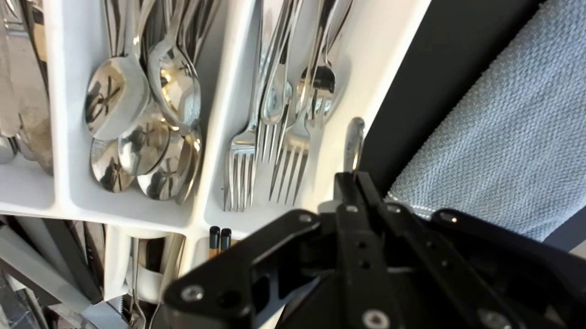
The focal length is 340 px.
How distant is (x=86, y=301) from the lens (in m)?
0.301

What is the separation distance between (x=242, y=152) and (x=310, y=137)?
0.054 metres

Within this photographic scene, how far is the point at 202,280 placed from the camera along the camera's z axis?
9.0 centimetres

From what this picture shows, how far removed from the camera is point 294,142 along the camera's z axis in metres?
0.262

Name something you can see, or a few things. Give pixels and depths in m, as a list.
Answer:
- folded blue-grey cloth (503,137): 0.286 m
- slim silver utensil (354,143): 0.177 m
- forks (296,137): 0.260 m

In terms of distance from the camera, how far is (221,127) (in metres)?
0.221

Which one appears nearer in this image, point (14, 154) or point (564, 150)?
point (14, 154)

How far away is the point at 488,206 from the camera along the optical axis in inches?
12.93

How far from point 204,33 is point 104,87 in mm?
73

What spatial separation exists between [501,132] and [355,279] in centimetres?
26.3

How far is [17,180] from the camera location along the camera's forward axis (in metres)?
0.244

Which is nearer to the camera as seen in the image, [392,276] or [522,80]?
[392,276]

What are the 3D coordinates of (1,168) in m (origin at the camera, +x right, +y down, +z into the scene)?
(-0.213, 0.003, 0.243)

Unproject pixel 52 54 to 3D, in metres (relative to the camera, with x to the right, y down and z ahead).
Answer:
(-0.132, -0.060, 0.183)

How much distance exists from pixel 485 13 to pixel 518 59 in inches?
1.67

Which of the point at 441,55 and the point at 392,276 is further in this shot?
the point at 441,55

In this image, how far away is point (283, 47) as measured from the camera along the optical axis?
224 millimetres

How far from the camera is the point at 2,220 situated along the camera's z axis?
251 millimetres
